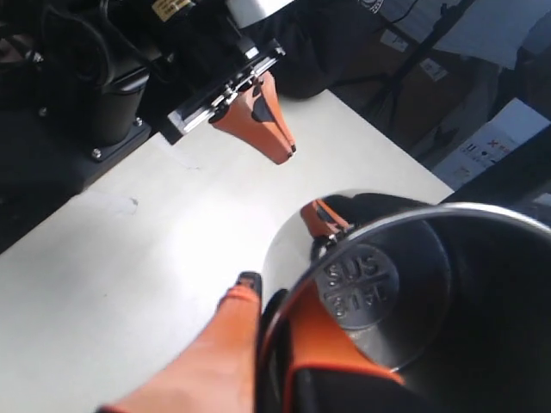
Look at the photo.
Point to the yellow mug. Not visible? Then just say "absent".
absent

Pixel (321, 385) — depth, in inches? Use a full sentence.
The picture puts pixel (321, 385) at a depth of 2.6 in.

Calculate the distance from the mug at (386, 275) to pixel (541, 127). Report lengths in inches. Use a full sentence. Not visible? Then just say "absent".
Measured point to point, the mug at (386, 275) and pixel (541, 127) are 61.2 in apart.

